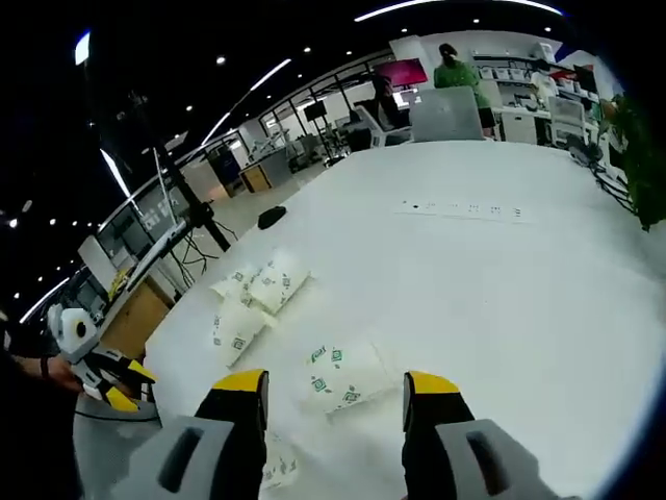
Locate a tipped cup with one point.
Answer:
(349, 377)

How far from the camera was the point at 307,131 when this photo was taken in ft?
15.246

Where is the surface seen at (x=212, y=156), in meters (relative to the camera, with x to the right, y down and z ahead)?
(-3.305, -2.926, 4.747)

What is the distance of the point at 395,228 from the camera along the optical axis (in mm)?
370

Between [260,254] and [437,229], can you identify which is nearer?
[437,229]

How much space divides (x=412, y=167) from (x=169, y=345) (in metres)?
0.796

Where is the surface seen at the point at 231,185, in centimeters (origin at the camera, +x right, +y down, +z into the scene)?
(-278.6, -212.6, 518.1)

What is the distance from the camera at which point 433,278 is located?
25.9cm

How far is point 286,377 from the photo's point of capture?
0.227 metres

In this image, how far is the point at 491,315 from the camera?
0.187 meters

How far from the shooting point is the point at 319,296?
1.027ft

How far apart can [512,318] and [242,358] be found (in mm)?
343

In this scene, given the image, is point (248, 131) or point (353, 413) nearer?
point (353, 413)

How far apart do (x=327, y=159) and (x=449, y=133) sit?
12.797 feet

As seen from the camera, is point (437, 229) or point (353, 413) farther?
point (437, 229)

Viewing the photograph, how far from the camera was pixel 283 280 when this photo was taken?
0.301m

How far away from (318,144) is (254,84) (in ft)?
7.025

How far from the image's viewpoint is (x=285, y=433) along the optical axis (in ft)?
0.561
